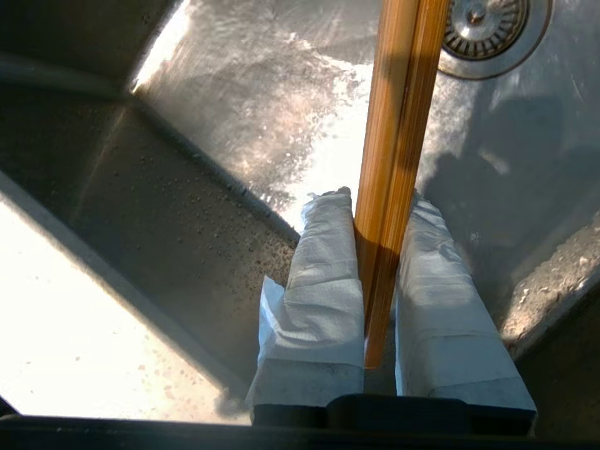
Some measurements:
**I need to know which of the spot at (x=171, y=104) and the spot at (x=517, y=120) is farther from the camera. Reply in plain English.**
Probably the spot at (x=171, y=104).

